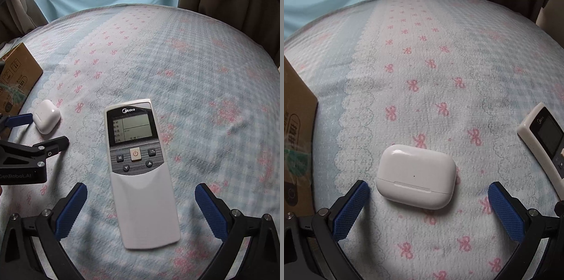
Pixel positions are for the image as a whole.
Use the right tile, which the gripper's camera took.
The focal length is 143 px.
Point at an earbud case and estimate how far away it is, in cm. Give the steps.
Position in the image: (416, 176)
Endpoints: (377, 169), (455, 185)
Span in the image = √((455 - 377)² + (185 - 169)²) = 80 px
True span ≈ 5.5 cm
Depth = focal length × true span / span in the image = 143 × 5.5 / 80 = 9.8 cm
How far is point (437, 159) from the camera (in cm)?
9.7
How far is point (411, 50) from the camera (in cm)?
15.1
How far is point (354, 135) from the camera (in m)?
0.115
